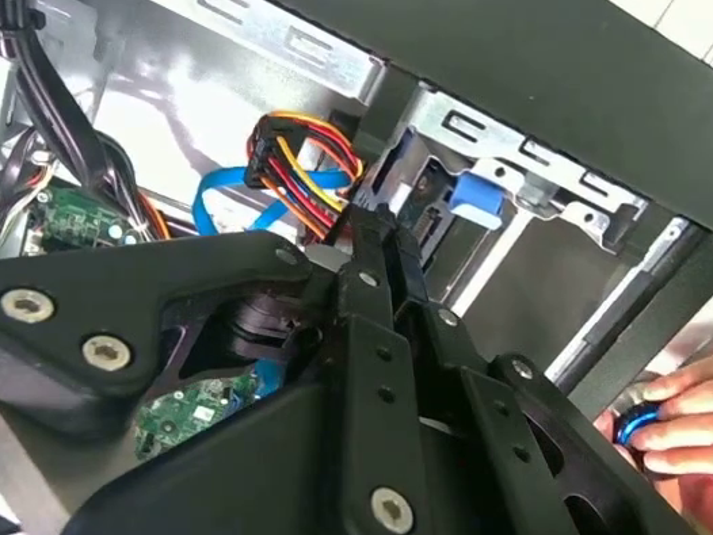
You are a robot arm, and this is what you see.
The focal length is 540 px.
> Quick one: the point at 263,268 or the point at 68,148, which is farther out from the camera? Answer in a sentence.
Of the two, the point at 68,148 and the point at 263,268, the farther is the point at 68,148.
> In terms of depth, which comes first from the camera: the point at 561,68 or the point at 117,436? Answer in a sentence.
Checking the point at 561,68 against the point at 117,436, the one with less depth is the point at 117,436.
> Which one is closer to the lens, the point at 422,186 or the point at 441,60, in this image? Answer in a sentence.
Measured from the camera, the closer of the point at 422,186 and the point at 441,60 is the point at 441,60.
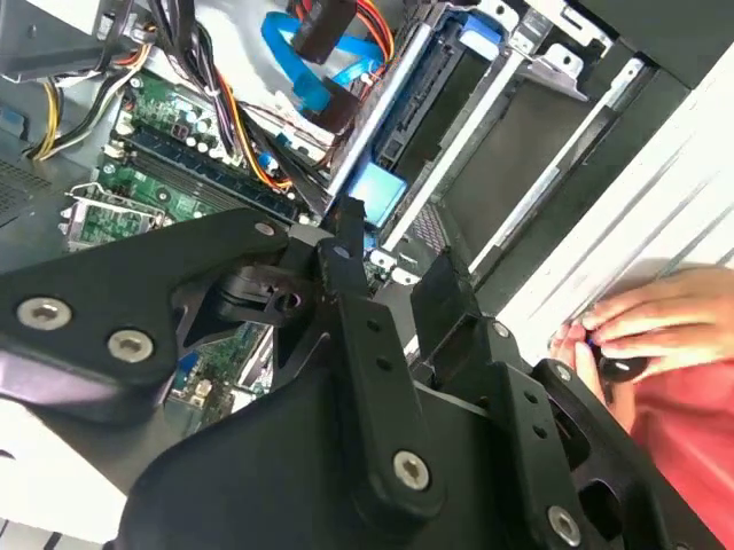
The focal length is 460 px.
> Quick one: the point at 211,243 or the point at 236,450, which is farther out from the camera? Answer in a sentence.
Of the two, the point at 236,450 and the point at 211,243, the farther is the point at 211,243.
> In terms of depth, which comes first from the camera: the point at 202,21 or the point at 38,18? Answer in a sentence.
Checking the point at 202,21 against the point at 38,18, the one with less depth is the point at 38,18.
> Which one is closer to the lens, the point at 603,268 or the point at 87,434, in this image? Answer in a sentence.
Measured from the camera, the closer of the point at 603,268 and the point at 87,434 is the point at 87,434.
